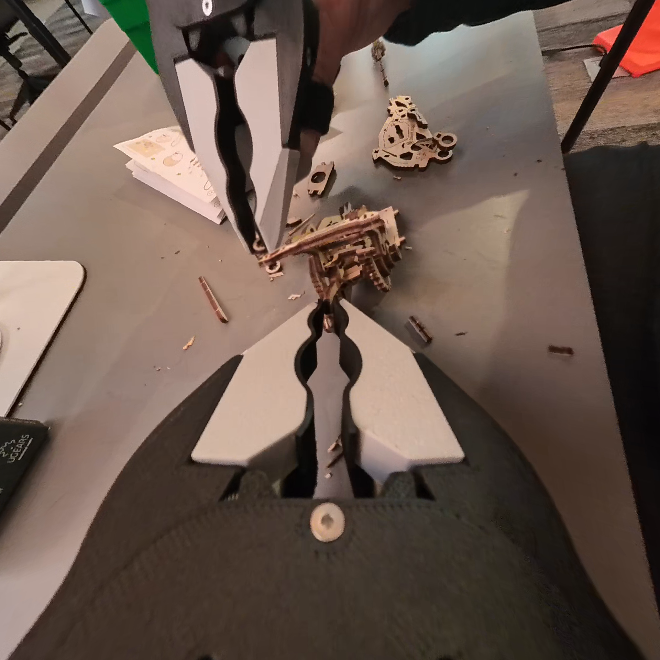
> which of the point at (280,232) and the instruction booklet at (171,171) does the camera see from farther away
the instruction booklet at (171,171)
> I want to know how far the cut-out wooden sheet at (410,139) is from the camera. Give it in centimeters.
22.6 centimeters
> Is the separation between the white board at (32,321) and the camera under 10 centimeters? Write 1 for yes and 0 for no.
0
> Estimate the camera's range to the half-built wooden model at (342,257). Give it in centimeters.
14.4 centimeters
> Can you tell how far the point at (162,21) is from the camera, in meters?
0.140 meters
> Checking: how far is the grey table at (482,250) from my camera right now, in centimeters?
17.7 centimeters
